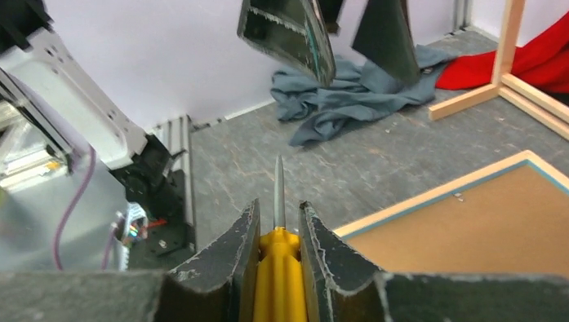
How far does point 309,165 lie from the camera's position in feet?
2.084

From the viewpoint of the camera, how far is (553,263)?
393 millimetres

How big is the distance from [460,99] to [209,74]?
1.771 ft

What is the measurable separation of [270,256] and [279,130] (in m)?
0.634

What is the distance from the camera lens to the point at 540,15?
676 mm

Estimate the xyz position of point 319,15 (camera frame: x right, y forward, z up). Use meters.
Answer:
(0.022, 0.221, 0.091)

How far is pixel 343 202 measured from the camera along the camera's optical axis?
55.2cm

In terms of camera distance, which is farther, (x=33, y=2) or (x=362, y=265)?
(x=33, y=2)

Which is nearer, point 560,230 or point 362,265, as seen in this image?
point 362,265

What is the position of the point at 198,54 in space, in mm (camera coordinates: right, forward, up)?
(-193, 800, 241)

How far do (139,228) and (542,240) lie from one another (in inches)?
23.33

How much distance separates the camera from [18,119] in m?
1.162

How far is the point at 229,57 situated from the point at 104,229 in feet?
1.494

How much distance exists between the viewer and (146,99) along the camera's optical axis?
83.7 cm

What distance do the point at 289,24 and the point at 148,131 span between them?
730 mm

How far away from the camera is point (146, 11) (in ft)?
2.373

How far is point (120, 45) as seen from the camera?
752 mm

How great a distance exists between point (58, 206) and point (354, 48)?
0.717 metres

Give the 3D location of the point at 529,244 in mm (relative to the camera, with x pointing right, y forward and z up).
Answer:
(294, 417, -100)

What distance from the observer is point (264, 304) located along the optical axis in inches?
3.64

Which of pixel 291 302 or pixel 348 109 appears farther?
pixel 348 109

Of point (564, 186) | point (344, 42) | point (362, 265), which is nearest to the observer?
point (362, 265)

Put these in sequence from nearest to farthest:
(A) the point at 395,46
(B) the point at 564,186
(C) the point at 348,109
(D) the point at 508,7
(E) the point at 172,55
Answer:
(A) the point at 395,46 → (B) the point at 564,186 → (D) the point at 508,7 → (C) the point at 348,109 → (E) the point at 172,55
